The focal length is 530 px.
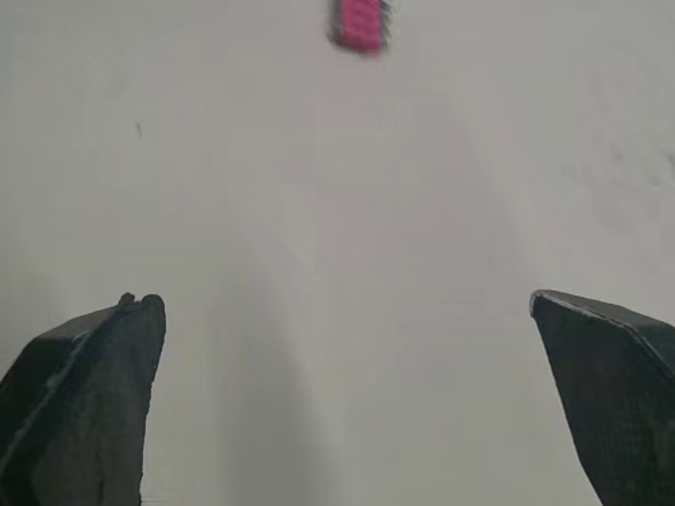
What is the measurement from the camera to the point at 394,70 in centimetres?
22.0

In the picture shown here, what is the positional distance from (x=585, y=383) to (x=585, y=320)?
0.033ft

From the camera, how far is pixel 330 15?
21.7cm

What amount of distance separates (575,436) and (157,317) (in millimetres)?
76

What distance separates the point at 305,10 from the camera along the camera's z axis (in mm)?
213

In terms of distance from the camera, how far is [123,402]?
0.075 metres

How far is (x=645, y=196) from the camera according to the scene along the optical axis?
26.2cm

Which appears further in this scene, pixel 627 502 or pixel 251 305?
pixel 251 305

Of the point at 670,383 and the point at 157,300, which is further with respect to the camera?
the point at 157,300

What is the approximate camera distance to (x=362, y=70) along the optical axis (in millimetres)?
213

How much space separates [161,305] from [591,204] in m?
0.208

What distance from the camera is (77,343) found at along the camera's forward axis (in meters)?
0.067

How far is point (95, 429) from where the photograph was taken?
0.064m

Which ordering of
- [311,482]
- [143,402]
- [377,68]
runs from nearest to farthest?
[143,402], [311,482], [377,68]

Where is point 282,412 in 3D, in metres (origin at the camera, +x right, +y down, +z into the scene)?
(-0.016, 0.046, 0.152)

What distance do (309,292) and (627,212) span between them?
0.557ft

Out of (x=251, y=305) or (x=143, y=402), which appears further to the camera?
(x=251, y=305)

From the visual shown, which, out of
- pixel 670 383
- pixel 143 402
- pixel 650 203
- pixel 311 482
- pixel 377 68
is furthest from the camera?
pixel 650 203

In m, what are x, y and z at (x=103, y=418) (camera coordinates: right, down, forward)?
(-0.030, 0.022, 0.067)

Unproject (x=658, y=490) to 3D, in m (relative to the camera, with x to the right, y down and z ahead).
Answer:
(0.040, 0.030, 0.066)

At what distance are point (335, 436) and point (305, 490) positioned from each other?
0.017 meters

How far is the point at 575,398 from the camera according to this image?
86 mm

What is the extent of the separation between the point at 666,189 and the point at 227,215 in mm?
227
